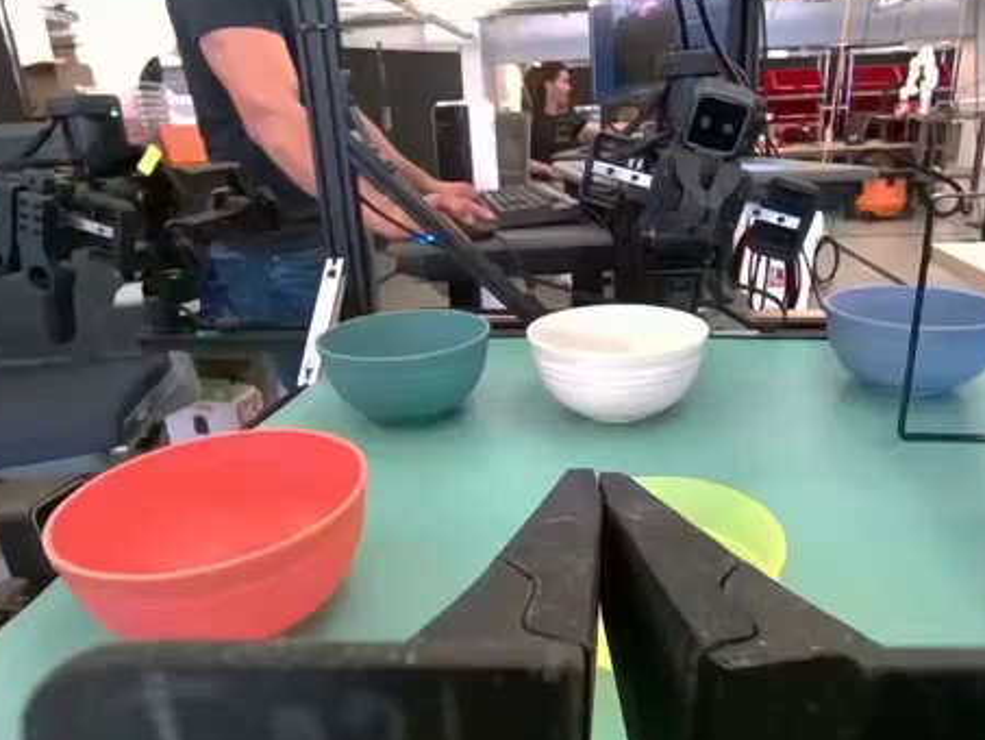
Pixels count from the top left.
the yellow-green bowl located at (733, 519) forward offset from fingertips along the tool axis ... 23.0 centimeters
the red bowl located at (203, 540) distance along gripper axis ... 25.8 centimeters
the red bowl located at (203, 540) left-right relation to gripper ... left
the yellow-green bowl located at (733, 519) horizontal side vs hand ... right
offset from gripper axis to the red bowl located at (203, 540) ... left: 20.6 centimeters / down: 17.9 centimeters
